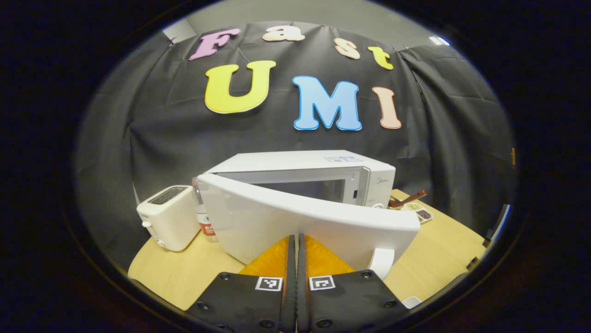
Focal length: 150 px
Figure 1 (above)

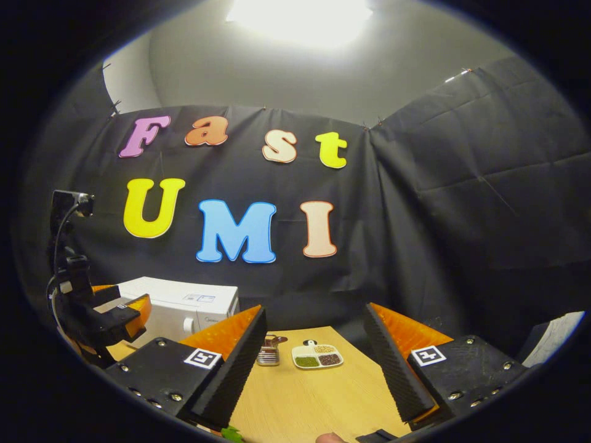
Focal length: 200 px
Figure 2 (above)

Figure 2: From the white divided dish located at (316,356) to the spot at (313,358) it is 2 centimeters.
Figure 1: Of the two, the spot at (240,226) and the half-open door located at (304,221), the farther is the spot at (240,226).
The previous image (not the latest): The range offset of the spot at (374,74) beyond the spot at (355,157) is 25 centimeters.
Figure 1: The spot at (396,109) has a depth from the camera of 71 centimeters.
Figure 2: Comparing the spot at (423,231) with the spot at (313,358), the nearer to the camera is the spot at (313,358).
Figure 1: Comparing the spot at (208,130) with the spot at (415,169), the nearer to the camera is the spot at (208,130).
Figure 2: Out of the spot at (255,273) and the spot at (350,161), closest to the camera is the spot at (255,273).
